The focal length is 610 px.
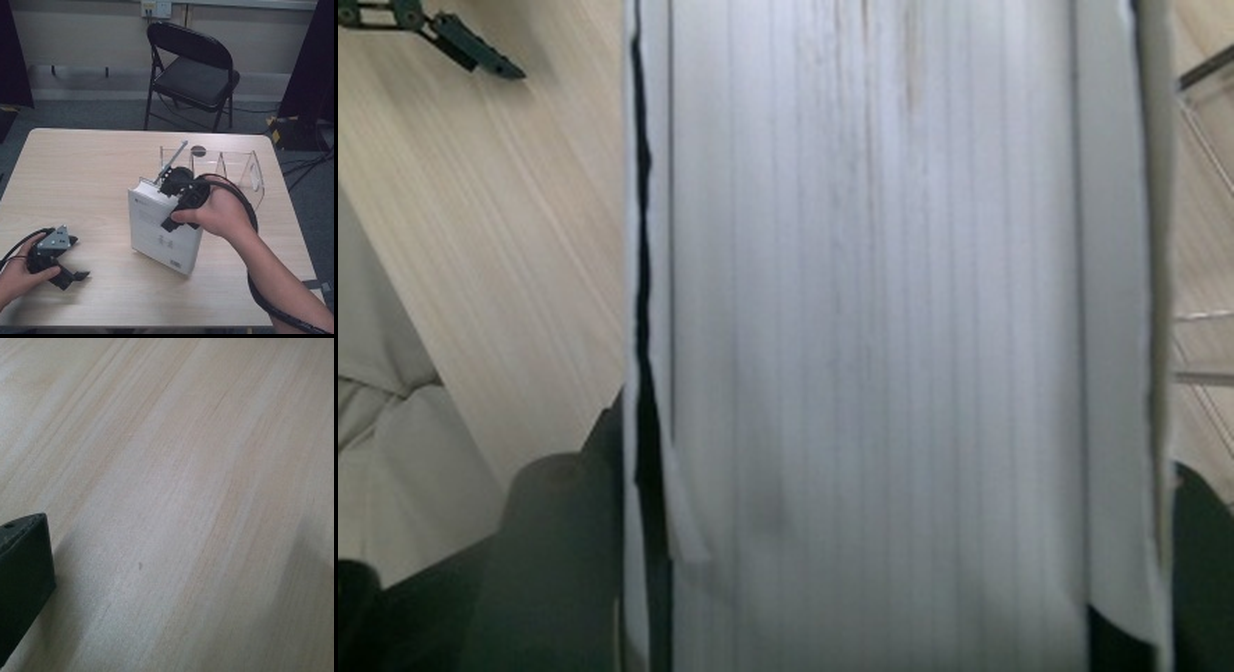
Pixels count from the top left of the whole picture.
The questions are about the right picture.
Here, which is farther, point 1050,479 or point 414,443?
point 414,443

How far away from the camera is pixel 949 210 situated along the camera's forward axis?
0.07 metres

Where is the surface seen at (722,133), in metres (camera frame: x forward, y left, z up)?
(0.068, 0.007, 0.023)

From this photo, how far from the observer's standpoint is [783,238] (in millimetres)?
68

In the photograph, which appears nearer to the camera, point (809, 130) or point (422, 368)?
point (809, 130)

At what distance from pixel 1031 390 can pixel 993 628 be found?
0.03m

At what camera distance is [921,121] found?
67mm

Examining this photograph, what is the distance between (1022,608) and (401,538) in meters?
0.38

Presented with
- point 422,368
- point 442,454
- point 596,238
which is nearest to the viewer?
point 596,238

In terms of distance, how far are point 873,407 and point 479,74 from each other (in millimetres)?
298

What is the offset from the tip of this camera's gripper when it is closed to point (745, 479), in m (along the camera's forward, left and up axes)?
(-0.045, 0.009, -0.008)

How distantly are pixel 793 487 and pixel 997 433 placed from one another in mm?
23

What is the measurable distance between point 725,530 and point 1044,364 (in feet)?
0.13

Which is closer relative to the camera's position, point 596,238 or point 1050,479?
point 1050,479

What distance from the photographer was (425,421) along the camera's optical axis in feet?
1.25

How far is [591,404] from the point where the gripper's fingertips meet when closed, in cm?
19.1

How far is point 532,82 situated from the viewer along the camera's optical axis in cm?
28.2

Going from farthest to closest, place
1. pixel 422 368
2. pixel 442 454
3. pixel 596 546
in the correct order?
pixel 422 368 → pixel 442 454 → pixel 596 546

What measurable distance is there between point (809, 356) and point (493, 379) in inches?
10.03

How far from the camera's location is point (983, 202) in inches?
2.62

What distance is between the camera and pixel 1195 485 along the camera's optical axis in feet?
0.24

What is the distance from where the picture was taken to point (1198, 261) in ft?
0.88

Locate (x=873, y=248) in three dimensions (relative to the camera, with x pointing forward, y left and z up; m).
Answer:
(0.067, -0.010, 0.010)

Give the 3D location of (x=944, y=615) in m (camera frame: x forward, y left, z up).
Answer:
(0.067, -0.017, -0.031)

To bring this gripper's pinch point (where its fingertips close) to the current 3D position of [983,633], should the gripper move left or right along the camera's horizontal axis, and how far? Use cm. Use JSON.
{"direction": "right", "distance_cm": 1.7}

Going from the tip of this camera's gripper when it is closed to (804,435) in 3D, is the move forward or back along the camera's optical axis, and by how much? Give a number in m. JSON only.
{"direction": "back", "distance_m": 0.045}

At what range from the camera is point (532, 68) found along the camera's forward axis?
0.927ft
